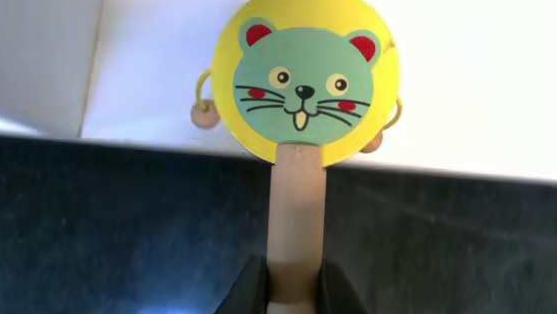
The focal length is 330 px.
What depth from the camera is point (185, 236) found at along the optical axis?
229 mm

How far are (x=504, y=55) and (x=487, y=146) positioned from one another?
0.055 meters

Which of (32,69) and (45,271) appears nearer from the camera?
(32,69)

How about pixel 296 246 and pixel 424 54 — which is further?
pixel 424 54

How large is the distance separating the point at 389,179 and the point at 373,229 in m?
0.041

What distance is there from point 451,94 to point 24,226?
27.1 centimetres

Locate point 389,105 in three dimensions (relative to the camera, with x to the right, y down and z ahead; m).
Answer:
(0.030, -0.014, 0.088)

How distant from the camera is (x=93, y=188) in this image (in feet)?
0.740

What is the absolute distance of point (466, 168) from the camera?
0.550 ft

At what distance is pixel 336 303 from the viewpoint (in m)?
0.073

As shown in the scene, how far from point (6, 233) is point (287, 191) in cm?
22.1

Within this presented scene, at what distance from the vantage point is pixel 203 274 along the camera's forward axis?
22.7 cm

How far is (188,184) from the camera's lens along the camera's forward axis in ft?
0.769

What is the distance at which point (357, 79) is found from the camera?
0.086 metres

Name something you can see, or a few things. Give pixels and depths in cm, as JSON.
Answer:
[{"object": "cat-face rattle", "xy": [300, 77], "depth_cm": 8.6}]

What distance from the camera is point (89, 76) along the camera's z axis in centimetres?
14.7

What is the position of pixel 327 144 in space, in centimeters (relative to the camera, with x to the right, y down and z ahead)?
(1.3, -0.3, 8.7)
